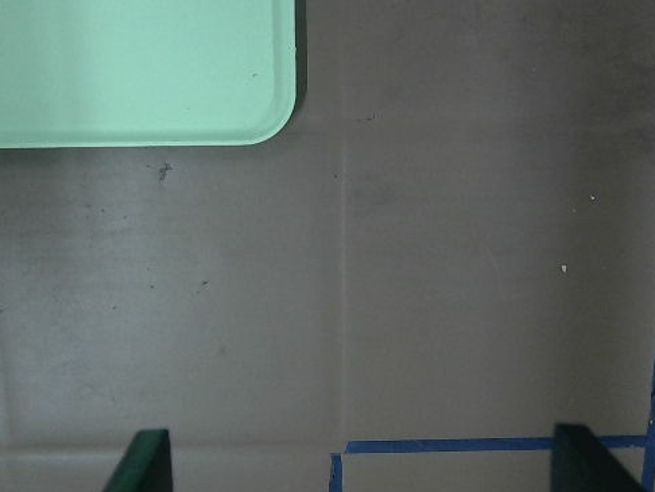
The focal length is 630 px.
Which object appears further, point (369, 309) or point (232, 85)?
point (369, 309)

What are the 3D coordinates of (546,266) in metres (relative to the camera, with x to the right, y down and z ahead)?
(0.154, 0.014, 0.447)

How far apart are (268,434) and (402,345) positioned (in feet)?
0.391

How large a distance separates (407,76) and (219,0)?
5.18 inches

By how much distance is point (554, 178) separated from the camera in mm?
432

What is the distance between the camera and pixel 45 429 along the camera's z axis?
459mm

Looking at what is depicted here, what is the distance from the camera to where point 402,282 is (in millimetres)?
445

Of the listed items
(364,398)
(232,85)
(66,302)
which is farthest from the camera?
(364,398)

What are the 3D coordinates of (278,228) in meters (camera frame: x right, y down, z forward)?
(-0.034, -0.012, 0.431)

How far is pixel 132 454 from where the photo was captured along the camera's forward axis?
13.2 centimetres

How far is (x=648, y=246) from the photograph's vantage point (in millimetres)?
446

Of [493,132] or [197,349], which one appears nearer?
[493,132]

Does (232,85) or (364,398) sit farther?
(364,398)

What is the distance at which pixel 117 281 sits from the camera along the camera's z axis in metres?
0.435

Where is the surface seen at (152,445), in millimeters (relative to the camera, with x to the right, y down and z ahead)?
(-38, 43, 137)

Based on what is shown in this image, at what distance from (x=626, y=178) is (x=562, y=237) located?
0.058 metres

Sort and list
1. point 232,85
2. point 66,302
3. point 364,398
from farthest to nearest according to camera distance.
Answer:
point 364,398 → point 66,302 → point 232,85

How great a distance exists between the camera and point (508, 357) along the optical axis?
1.517 ft

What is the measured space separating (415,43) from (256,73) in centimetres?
10.6

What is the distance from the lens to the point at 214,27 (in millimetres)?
396

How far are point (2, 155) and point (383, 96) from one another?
0.258 metres

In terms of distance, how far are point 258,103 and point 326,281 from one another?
0.432ft

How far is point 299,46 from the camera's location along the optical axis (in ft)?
1.318
